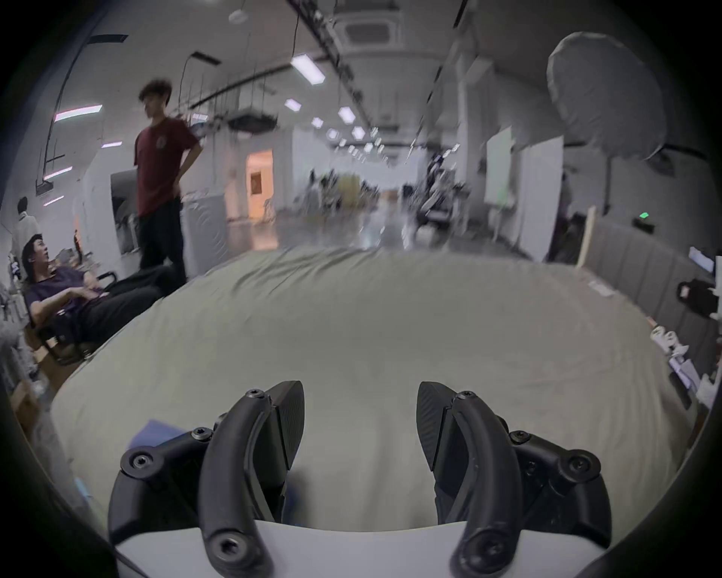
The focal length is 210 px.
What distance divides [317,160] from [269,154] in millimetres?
1647

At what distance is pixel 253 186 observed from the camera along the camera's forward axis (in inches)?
241.69

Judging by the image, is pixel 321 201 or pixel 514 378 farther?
pixel 321 201

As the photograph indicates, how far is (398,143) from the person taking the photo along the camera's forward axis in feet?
20.320

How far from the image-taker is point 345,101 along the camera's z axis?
5.465 m

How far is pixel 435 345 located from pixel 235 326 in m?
0.432

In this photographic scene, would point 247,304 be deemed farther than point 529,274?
No

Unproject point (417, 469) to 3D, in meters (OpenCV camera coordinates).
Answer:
(0.066, 0.211, 0.189)

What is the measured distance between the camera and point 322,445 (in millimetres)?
218

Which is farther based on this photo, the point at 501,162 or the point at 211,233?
the point at 501,162

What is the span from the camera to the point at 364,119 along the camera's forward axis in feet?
19.040

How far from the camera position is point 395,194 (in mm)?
6965

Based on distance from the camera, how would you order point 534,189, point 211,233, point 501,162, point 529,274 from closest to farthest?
1. point 529,274
2. point 211,233
3. point 534,189
4. point 501,162

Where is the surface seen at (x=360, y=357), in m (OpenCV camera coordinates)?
(-0.001, 0.120, 0.369)

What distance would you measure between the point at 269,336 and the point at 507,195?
4.204 meters

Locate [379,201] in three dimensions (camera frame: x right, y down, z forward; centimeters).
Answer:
(62.9, -306.5, 705.0)

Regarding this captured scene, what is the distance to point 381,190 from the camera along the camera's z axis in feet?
22.610

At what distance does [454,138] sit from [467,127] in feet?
5.570

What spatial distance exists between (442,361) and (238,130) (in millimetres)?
8548

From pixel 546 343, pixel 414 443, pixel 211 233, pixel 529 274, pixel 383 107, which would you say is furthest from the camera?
pixel 383 107

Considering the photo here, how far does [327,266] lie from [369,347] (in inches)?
17.69

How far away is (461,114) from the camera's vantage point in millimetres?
4152

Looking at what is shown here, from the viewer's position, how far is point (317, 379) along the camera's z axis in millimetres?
318
